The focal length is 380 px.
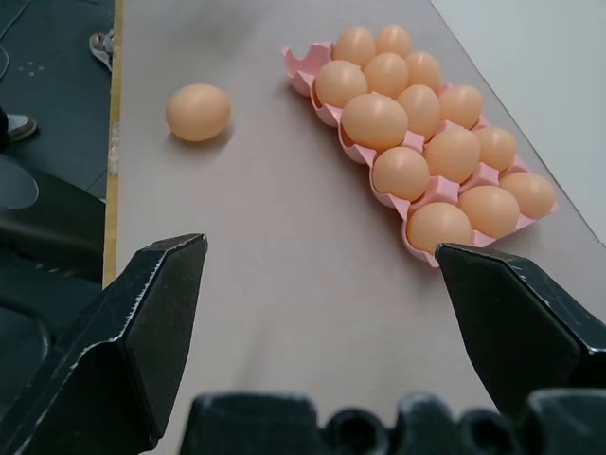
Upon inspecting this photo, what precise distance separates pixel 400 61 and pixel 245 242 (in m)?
0.21

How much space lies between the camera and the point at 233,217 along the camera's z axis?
25.2cm

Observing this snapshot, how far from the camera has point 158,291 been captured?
67mm

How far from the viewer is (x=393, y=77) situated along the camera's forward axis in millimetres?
312

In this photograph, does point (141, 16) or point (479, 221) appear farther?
point (141, 16)

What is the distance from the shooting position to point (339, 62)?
0.983 ft

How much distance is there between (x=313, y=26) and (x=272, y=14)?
0.153ft

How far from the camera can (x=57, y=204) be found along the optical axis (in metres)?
0.39

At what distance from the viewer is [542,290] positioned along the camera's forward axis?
2.64 inches

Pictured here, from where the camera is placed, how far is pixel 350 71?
29.2 cm

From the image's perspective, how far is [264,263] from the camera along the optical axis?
23.6cm

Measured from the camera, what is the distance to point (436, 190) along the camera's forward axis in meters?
0.26

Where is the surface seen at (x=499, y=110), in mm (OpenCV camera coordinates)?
(212, -122, 392)

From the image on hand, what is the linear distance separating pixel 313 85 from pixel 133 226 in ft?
0.58

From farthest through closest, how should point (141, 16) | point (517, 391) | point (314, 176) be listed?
point (141, 16) > point (314, 176) > point (517, 391)

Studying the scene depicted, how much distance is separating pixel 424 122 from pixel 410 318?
152 millimetres

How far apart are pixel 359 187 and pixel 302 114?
0.283 ft

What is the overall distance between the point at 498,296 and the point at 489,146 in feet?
0.82

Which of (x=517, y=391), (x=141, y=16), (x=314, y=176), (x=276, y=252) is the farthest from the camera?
(x=141, y=16)

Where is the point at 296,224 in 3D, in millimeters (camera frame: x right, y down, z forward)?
(-1, -1, 259)

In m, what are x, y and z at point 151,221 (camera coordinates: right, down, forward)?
(-0.094, -0.003, 0.239)

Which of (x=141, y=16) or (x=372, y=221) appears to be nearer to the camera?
(x=372, y=221)

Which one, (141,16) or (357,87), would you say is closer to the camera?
(357,87)
